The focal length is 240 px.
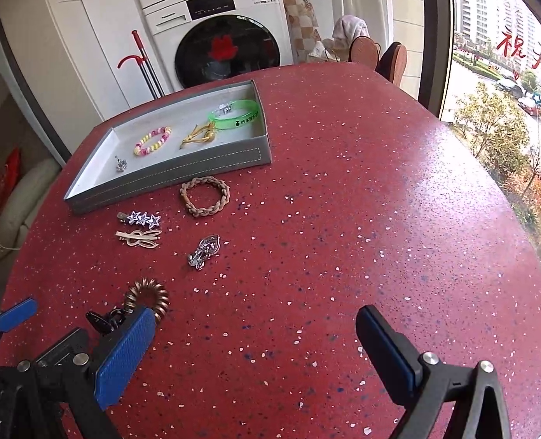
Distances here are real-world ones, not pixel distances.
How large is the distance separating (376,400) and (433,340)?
0.058 meters

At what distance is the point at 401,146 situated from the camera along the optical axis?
0.254 m

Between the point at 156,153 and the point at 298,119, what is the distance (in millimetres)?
210

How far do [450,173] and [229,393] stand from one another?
305mm

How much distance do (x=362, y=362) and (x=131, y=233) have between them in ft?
0.790

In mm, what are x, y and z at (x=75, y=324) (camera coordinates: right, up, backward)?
(-195, -102, -162)

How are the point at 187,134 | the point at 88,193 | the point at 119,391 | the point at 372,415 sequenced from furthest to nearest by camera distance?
the point at 187,134 > the point at 88,193 > the point at 372,415 > the point at 119,391

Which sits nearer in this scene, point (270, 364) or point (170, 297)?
point (270, 364)

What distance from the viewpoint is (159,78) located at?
936 millimetres

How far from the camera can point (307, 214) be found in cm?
20.7

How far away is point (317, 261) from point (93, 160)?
0.385m

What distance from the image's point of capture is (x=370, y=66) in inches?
24.86

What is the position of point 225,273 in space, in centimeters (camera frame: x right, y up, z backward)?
(-3.5, -4.2, -18.1)

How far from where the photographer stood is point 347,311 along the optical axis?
14.9 centimetres

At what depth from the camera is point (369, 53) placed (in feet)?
1.956

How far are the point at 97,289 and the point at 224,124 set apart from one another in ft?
0.848

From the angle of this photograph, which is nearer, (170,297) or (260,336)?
(260,336)

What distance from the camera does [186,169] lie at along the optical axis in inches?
9.67

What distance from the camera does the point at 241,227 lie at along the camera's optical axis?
0.682 ft

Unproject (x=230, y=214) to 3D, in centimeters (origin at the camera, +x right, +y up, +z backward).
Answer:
(-3.7, 0.5, -22.0)

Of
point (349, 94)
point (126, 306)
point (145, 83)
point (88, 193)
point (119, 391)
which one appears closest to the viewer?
point (119, 391)

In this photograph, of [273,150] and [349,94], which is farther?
[349,94]

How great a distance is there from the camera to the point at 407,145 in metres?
0.254
